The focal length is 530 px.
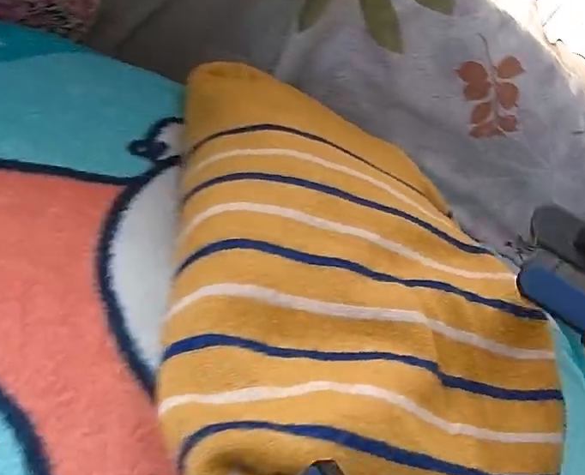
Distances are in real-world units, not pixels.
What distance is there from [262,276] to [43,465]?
10.5 cm

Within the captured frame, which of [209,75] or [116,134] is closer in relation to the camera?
[116,134]

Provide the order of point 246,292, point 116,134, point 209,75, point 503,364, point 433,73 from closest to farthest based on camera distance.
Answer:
point 246,292 < point 503,364 < point 116,134 < point 209,75 < point 433,73

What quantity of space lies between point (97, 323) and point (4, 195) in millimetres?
76

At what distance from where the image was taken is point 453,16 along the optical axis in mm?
376

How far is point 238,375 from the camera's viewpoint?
6.86 inches

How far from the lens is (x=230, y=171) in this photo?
0.245m

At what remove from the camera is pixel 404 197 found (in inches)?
11.36

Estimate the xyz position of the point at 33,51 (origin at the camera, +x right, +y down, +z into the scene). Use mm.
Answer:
(-163, -132, 309)

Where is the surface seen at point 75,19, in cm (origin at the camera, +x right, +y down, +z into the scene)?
(-14.9, -16.9, 34.8)

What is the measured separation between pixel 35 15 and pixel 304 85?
21.6 cm

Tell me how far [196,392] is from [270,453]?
1.33 inches

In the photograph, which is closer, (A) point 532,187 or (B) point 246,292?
(B) point 246,292

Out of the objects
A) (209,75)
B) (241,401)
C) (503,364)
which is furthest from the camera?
(209,75)

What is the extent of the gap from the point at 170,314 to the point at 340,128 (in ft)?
0.605

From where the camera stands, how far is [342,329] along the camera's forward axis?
205 mm

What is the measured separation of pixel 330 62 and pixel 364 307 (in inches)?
10.02

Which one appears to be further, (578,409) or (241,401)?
(578,409)

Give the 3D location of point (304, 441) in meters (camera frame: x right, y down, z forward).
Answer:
(0.006, 0.063, 0.159)

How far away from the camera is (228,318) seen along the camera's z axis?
0.188 meters

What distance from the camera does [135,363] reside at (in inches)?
7.59

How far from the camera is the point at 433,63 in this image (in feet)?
1.316

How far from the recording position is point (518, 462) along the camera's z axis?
0.223m
